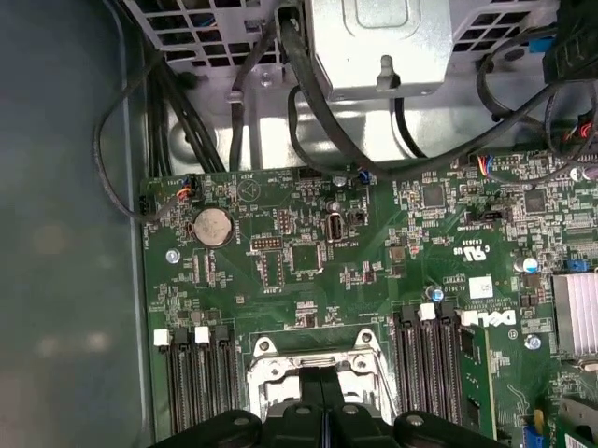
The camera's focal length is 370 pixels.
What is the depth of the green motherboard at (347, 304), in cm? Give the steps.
Physical span ≈ 22.7 cm
Endpoints: (147, 304), (554, 304)
Apparent span = 554 − 147 = 407 px
Depth = focal length × physical span ÷ apparent span = 370 × 22.7 ÷ 407 = 20.6 cm
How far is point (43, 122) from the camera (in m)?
0.131
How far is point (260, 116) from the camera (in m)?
0.221
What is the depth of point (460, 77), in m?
0.224
